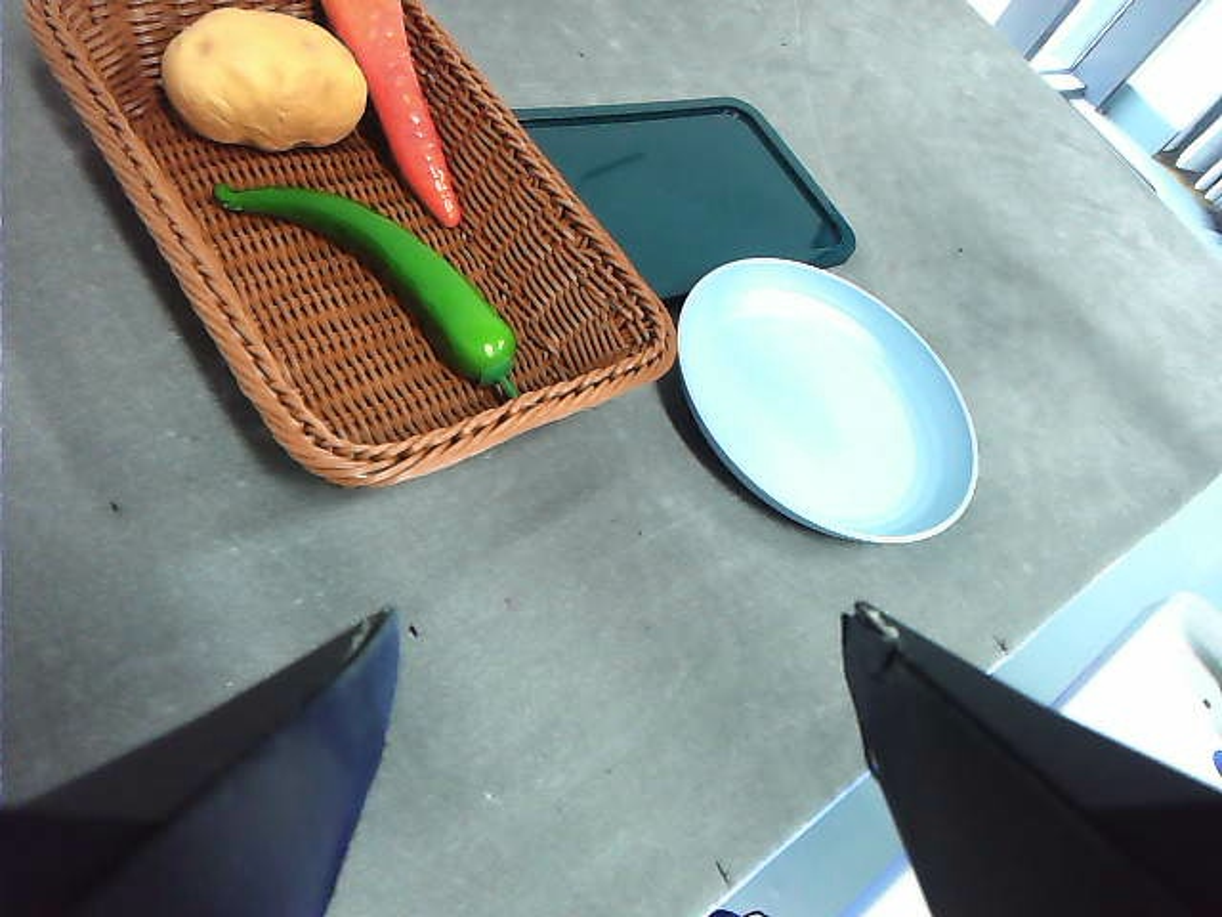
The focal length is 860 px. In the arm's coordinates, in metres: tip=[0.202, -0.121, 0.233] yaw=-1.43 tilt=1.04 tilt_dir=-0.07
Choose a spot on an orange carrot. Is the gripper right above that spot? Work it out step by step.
Orange carrot: at (396, 96)
Going straight down, the gripper lands at: (404, 908)
Offset right in the image ≈ -0.069 m
Offset up in the image ≈ 0.360 m
Image right, in the arm's axes = (cos(yaw), sin(yaw)) = (cos(-1.43), sin(-1.43)) = (0.140, -0.990)
Image up, in the arm's axes = (-sin(yaw), cos(yaw)) = (0.990, 0.140)
Move = offset right × image right + offset up × image up = -0.069 × (0.140, -0.990) + 0.360 × (0.990, 0.140) = (0.347, 0.119) m
New position = tip + move = (0.202, -0.121) + (0.347, 0.119) = (0.549, -0.002) m
Length of the move = √(0.347² + 0.119²) = 0.367 m
Lined up (within 0.02 m)? 0.367 ≥ 0.02, so no
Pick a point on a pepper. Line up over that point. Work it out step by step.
Pepper: at (392, 266)
Going straight down, the gripper lands at: (404, 908)
Offset right in the image ≈ -0.052 m
Offset up in the image ≈ 0.260 m
Image right, in the arm's axes = (cos(yaw), sin(yaw)) = (cos(-1.43), sin(-1.43)) = (0.140, -0.990)
Image up, in the arm's axes = (-sin(yaw), cos(yaw)) = (0.990, 0.140)
Move = offset right × image right + offset up × image up = -0.052 × (0.140, -0.990) + 0.260 × (0.990, 0.140) = (0.250, 0.088) m
New position = tip + move = (0.202, -0.121) + (0.250, 0.088) = (0.452, -0.033) m
Length of the move = √(0.250² + 0.088²) = 0.265 m
Lined up to begin with (within 0.02 m)? 0.265 ≥ 0.02, so no
